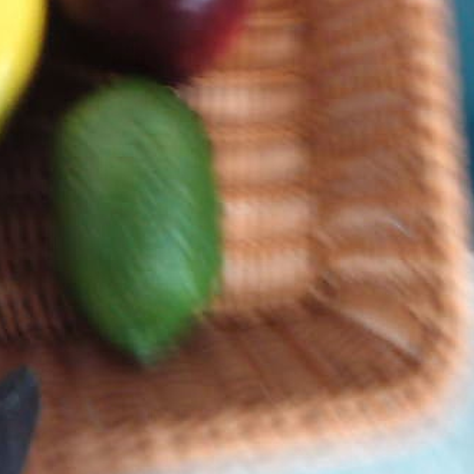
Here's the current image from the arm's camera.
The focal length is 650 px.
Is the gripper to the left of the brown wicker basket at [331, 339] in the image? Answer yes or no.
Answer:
Yes.
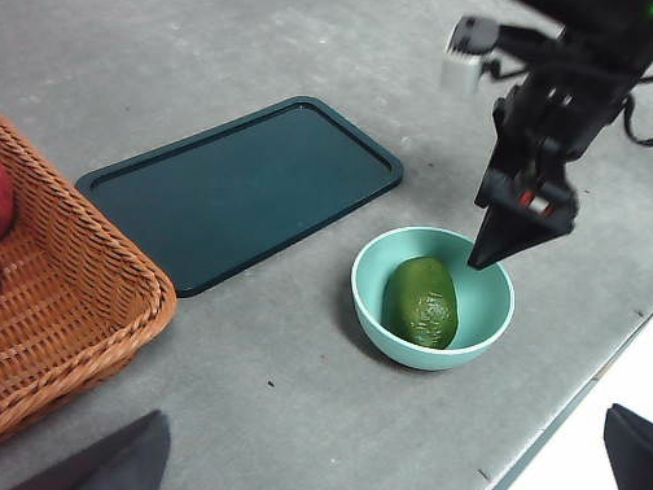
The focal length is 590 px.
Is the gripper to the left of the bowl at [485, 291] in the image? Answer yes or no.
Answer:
Yes.
